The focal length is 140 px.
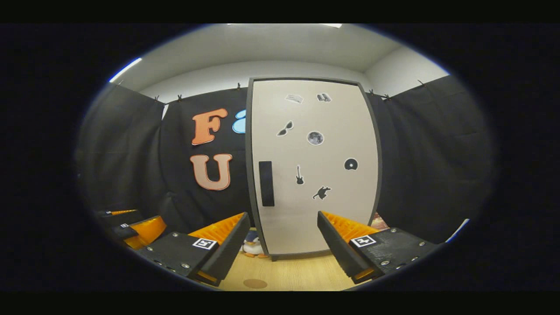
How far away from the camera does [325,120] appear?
362 millimetres

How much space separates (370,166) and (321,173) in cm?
16.2

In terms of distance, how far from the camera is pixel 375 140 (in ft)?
1.170

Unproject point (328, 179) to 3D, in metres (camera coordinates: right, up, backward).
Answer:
(0.129, -0.056, -0.362)

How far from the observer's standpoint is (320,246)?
0.389 meters

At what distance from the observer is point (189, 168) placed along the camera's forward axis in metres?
0.889

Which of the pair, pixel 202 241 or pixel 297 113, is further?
pixel 297 113

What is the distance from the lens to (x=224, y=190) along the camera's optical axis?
921 mm

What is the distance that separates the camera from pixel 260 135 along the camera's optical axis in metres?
0.358

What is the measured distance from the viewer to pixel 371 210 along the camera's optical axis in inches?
14.22

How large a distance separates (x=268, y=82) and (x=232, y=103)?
685mm

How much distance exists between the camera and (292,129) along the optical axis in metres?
0.361

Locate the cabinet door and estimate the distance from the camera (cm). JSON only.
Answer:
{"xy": [313, 166], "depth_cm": 36.1}

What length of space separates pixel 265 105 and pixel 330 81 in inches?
9.65

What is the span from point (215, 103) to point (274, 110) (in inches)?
32.52

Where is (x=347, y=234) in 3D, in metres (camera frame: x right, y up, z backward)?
(0.054, -0.068, -0.091)
